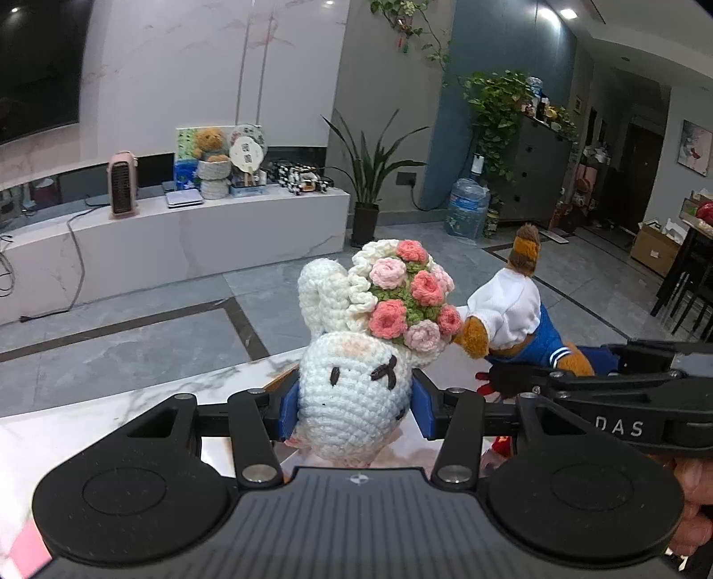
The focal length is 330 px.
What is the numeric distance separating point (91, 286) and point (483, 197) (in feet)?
7.151

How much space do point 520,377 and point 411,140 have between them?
203.2 centimetres

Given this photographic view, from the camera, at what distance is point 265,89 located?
1254 millimetres

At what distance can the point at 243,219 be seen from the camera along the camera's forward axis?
4.191 ft

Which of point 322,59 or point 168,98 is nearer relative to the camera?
point 168,98

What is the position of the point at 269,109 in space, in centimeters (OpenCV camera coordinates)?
(-40.8, -86.6, 132.0)

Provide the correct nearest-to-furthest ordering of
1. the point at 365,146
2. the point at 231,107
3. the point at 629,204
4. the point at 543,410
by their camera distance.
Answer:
the point at 543,410 < the point at 231,107 < the point at 365,146 < the point at 629,204

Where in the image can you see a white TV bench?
(178, 241)

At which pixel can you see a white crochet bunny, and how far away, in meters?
(352,392), 0.119 meters

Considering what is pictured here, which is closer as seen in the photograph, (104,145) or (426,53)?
(104,145)

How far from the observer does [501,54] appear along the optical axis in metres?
1.847

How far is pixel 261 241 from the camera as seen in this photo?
137.8 cm

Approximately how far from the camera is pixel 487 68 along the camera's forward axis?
186.1cm

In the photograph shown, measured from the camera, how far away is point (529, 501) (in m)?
0.047

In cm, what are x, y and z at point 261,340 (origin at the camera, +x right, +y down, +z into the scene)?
(-30.7, 13.6, 102.8)

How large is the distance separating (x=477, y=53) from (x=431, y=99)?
593 mm

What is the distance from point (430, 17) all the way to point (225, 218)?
168.8 cm

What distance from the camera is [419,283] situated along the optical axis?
136 millimetres

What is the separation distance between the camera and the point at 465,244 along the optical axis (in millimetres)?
2088
